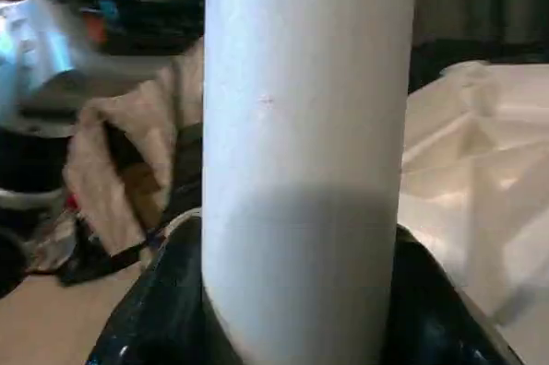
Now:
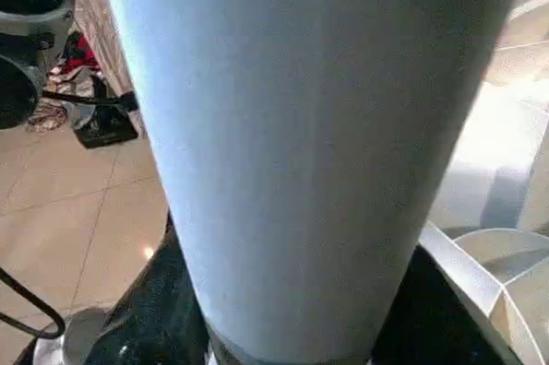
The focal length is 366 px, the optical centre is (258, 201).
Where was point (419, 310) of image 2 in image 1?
on the gripper
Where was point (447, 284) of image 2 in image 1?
on the gripper
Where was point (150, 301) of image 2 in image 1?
on the gripper
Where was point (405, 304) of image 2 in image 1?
on the gripper
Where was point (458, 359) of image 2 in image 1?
on the gripper
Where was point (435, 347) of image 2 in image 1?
on the gripper
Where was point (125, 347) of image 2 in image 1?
on the gripper
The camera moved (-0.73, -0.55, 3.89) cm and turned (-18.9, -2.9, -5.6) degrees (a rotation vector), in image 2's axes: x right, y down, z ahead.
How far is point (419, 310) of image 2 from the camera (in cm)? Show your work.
Match in image 1: it moves with the camera, so can't triangulate
Estimated depth ≈ 7.2 cm
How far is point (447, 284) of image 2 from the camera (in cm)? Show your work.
Match in image 1: it moves with the camera, so can't triangulate
Estimated depth ≈ 7.3 cm
